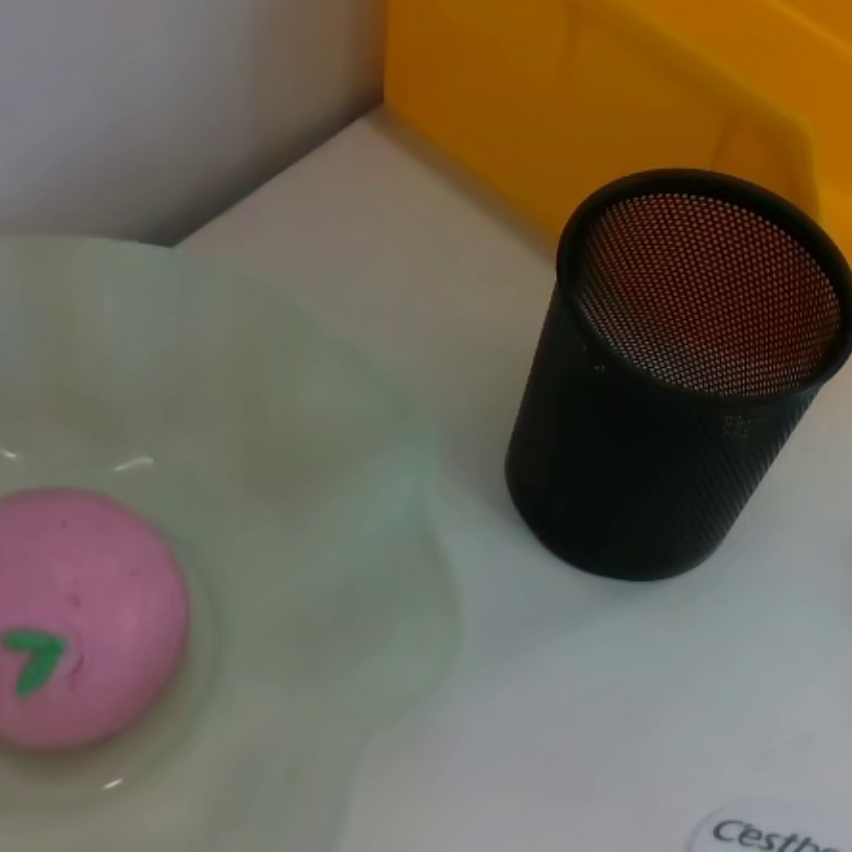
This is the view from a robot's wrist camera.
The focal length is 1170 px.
The real width of the pen holder is roughly 79 mm.
The plate sits 352 mm from the camera.
The true length of the pen holder, not its pixel size, is 127 mm.
Of the pen holder and the bin, the shallower in depth is the pen holder.
